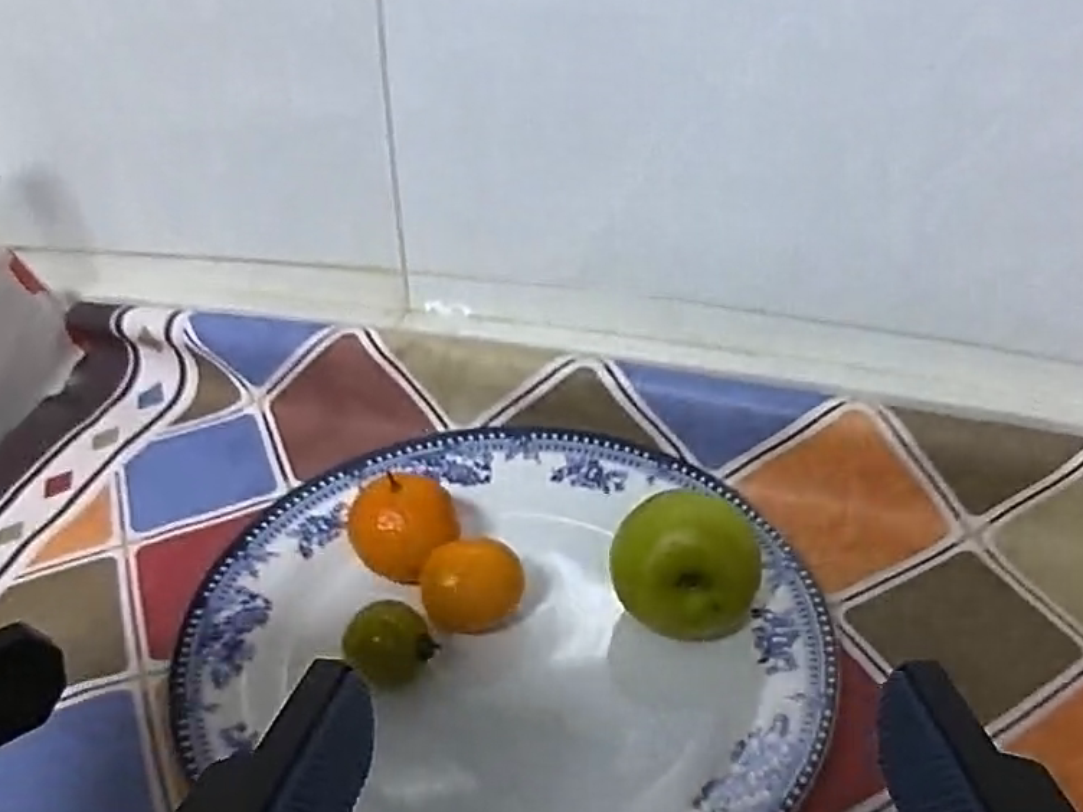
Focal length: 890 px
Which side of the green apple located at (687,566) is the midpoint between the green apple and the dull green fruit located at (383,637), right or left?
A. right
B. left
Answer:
B
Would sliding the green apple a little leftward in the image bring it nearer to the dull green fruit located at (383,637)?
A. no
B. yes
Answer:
B
